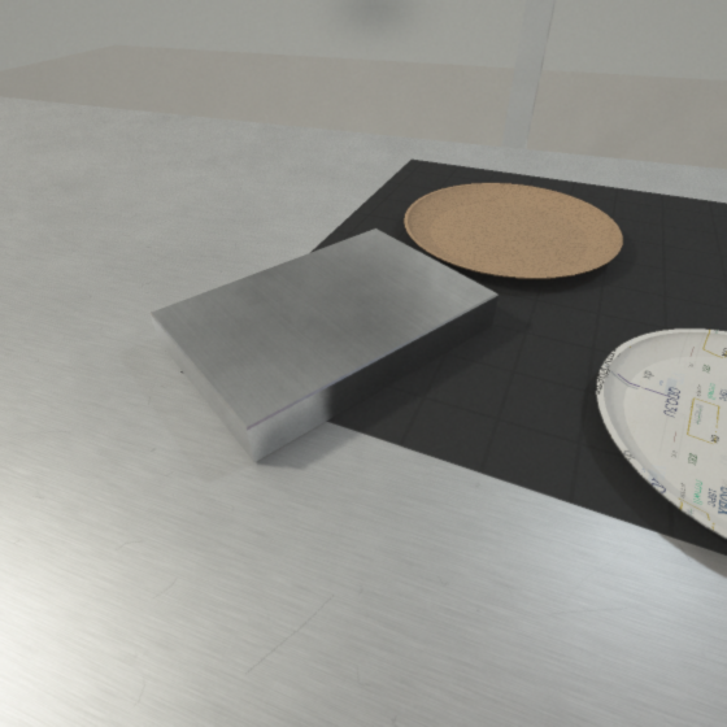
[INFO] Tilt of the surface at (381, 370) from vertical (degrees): 0 degrees
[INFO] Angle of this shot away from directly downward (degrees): 49 degrees
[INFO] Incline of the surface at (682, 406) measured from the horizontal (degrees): 0 degrees
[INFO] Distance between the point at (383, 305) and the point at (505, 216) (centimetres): 17 cm
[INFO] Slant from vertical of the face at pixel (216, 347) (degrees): 90 degrees
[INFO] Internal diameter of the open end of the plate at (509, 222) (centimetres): 14 cm
